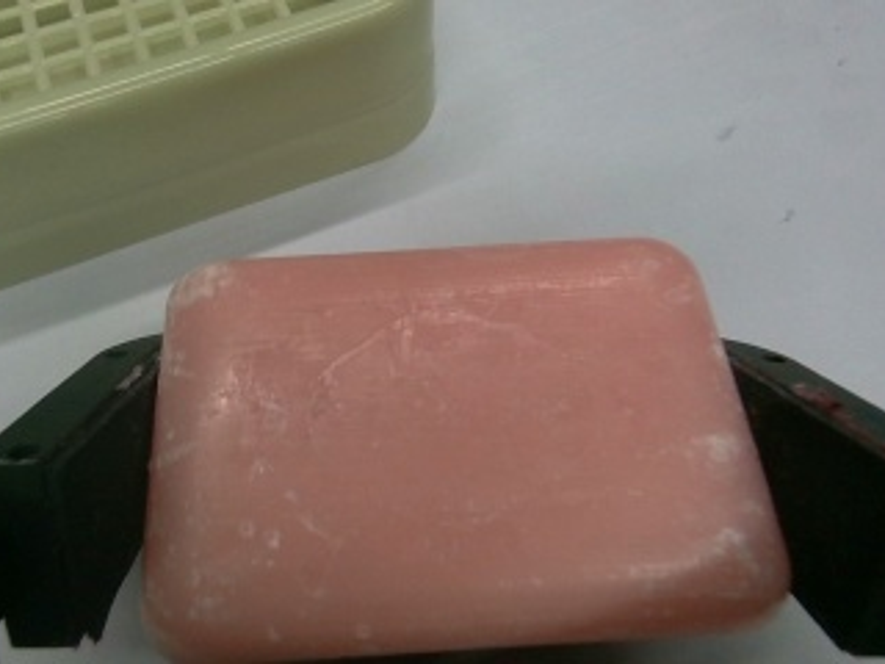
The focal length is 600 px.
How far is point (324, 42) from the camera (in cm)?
9.8
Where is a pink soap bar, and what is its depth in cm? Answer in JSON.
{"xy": [457, 477], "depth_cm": 6.8}
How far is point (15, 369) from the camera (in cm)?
10.9
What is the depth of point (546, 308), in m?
0.076
